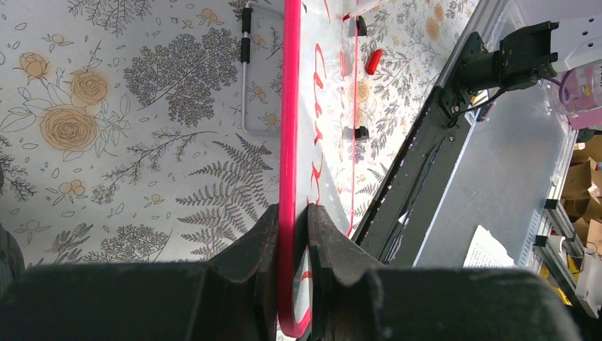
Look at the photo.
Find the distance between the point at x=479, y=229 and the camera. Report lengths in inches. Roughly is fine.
Maybe 24 in.
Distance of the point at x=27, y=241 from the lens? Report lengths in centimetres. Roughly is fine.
The point at x=27, y=241 sits about 25 cm away.
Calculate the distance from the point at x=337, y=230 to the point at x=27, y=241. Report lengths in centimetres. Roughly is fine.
Roughly 28 cm in a straight line.
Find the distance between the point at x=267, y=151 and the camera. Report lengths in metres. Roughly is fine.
Roughly 0.36 m.
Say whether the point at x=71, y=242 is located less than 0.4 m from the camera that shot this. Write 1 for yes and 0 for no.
1
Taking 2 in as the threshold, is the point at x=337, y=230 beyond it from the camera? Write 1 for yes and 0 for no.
1
